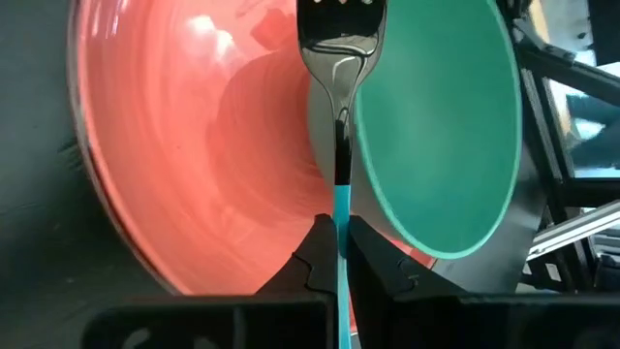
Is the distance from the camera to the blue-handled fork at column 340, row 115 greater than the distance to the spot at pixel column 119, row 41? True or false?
false
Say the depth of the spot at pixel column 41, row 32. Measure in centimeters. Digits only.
12.6
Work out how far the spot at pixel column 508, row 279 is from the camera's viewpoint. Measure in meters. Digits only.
0.368
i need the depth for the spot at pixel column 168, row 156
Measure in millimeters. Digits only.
137
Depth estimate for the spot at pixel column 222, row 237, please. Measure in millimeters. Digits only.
152
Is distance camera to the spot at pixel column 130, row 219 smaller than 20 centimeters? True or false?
true
